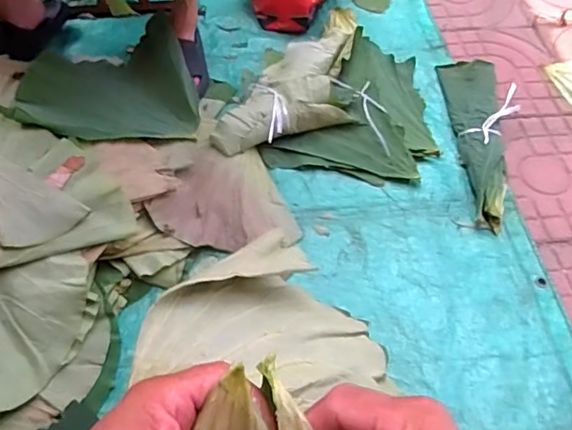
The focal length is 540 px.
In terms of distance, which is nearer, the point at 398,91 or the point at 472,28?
the point at 398,91

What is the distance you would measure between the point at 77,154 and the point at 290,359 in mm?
538

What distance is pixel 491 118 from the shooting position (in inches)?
44.27

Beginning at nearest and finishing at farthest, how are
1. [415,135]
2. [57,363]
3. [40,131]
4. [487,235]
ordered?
1. [57,363]
2. [40,131]
3. [487,235]
4. [415,135]

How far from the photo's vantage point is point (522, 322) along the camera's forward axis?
3.072 ft

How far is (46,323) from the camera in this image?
82.5 cm

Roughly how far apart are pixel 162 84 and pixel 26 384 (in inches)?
23.66

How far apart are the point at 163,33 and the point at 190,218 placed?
42.7 centimetres

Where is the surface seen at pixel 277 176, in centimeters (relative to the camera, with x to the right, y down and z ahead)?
(-1.8, -7.7, 106.4)

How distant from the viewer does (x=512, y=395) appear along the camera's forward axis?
875mm

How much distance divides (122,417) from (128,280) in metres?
0.667

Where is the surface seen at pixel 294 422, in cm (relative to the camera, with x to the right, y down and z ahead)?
(0.4, 11.2, 30.4)

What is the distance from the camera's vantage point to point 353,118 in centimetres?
109.4

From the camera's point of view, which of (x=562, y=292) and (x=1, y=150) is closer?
(x=1, y=150)

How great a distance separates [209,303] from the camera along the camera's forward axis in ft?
2.248

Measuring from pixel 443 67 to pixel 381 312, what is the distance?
2.008 feet

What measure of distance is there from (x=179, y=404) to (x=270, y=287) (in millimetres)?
474

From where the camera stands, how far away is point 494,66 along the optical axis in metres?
1.237

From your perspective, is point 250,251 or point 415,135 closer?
point 250,251

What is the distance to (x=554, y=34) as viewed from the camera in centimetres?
131.7

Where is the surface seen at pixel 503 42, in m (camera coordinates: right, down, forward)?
(0.518, -0.411, 1.297)

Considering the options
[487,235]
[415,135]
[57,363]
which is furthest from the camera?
[415,135]

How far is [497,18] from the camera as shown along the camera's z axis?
4.404 ft
